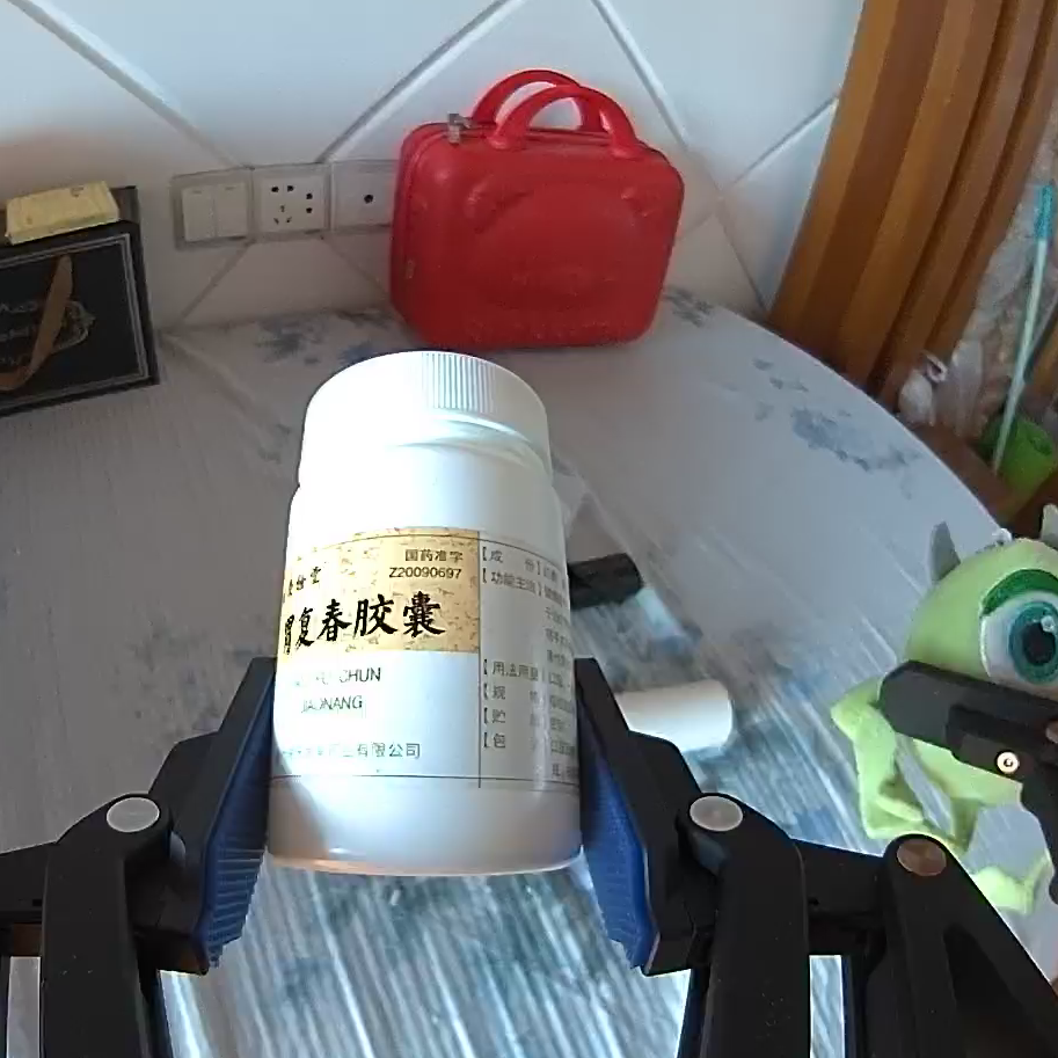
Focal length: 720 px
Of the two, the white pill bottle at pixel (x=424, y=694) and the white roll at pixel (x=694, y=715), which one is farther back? The more distant is the white roll.
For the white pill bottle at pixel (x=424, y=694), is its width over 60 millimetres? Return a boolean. False
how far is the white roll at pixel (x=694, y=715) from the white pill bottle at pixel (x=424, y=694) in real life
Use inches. Roughly 15.7 inches.
